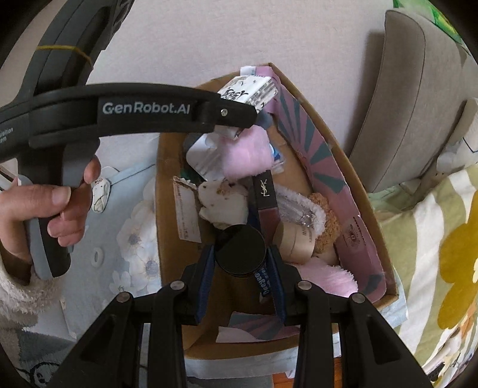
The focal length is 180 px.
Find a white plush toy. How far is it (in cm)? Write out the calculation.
Position in the image: (223, 206)
Edges: (202, 205), (248, 203)
Size in the image = √((248 − 202)² + (205 − 203)²) = 46 px
Actual size ≈ 4.8 cm
Depth = focal length × actual size ÷ size in the image = 180 × 4.8 ÷ 46 = 18.8 cm
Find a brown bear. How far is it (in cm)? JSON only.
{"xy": [329, 229], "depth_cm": 15.7}
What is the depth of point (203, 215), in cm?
18.8
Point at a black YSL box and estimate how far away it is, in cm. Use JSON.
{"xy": [266, 191], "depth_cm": 17.0}
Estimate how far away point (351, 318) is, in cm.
5.3
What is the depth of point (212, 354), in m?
0.101
